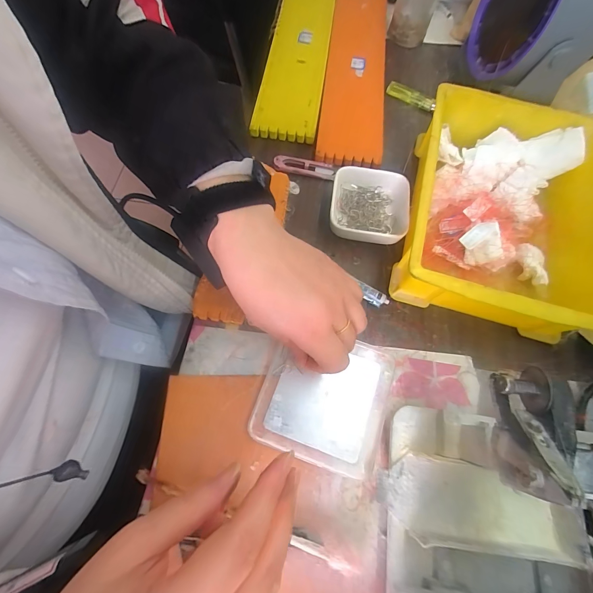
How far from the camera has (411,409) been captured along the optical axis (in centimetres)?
27.1

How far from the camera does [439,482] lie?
254 millimetres

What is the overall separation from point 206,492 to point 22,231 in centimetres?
18.1

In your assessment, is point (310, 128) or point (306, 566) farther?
point (310, 128)

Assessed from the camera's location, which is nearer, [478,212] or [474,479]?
[474,479]

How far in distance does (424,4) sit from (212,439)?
60.3 cm

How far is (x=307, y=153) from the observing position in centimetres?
38.2

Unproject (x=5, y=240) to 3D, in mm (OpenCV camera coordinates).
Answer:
(-159, -32, 178)

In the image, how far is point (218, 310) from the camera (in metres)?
0.305

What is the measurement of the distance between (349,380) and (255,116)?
13.26 inches

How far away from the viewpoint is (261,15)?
0.630 m

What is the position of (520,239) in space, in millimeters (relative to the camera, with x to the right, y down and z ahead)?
(247, -63, 334)

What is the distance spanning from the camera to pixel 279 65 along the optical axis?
1.403ft

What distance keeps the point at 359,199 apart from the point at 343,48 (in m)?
0.274

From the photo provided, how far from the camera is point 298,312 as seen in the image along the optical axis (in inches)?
8.80

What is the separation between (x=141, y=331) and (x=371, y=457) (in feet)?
0.804

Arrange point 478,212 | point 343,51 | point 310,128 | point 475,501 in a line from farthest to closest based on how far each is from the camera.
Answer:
point 343,51 → point 310,128 → point 478,212 → point 475,501

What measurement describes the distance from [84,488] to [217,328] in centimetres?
18.3

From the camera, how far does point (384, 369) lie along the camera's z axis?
29.7cm

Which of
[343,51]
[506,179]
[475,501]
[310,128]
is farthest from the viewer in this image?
[343,51]

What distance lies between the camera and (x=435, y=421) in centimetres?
26.4

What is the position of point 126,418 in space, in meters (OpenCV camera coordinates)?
(-0.178, 0.126, 0.354)

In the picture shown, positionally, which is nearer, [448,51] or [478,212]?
[478,212]
